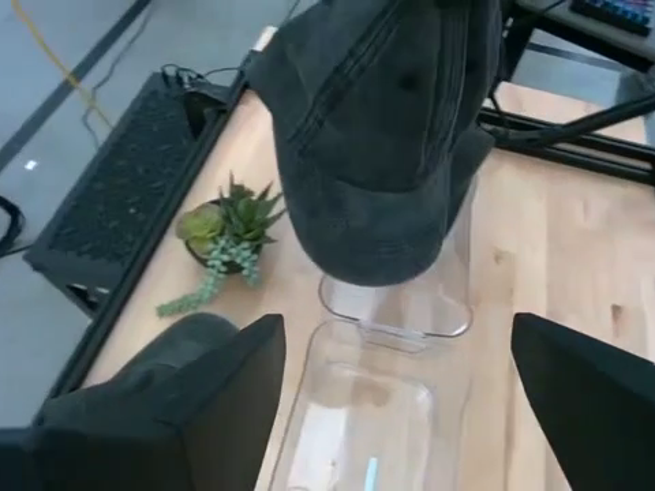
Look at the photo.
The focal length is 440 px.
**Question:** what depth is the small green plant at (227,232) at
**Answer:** 53.9 centimetres

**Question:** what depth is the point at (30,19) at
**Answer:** 222.7 centimetres

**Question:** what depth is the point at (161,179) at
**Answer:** 101.0 centimetres

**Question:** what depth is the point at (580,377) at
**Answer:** 7.6 centimetres

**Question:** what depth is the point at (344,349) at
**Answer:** 55.0 centimetres

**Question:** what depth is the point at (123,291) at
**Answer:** 56.4 centimetres

